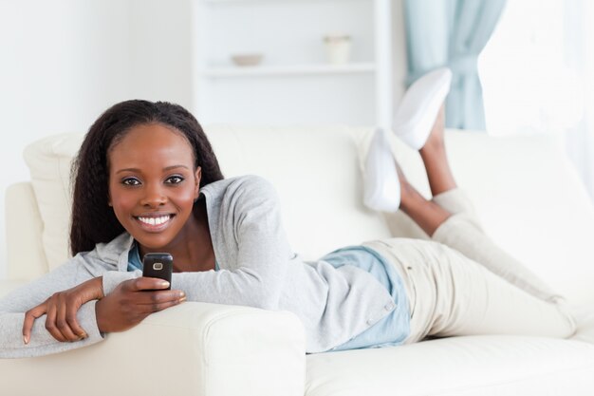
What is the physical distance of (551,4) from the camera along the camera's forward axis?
160 inches

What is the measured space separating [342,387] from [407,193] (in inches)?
43.1

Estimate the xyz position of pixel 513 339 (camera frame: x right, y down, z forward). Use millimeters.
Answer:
(465, 303, 1985)

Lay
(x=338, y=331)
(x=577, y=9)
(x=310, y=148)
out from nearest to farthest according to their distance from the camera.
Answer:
(x=338, y=331), (x=310, y=148), (x=577, y=9)

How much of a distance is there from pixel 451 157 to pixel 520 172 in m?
0.23

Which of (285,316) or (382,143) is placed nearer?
(285,316)

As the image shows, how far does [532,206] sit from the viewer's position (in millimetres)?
2721

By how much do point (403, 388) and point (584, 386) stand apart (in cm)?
50

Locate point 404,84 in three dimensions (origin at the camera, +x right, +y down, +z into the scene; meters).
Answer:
(0.50, -0.53, 4.31)

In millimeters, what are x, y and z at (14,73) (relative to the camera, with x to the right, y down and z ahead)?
(-1041, -458, 3416)

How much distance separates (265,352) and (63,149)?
922mm

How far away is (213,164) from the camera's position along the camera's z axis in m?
1.86

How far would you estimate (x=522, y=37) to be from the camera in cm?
411

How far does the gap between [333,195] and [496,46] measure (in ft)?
6.60

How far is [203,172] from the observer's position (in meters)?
1.86

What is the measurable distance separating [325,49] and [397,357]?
256 centimetres

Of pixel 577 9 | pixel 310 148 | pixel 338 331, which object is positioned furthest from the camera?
pixel 577 9

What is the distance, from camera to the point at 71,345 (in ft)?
4.82

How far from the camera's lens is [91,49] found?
4.02 metres

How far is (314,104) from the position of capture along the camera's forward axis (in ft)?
13.9

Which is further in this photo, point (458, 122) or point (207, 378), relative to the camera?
point (458, 122)

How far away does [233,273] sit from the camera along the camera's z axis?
5.19ft

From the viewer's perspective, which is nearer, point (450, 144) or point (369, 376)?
point (369, 376)
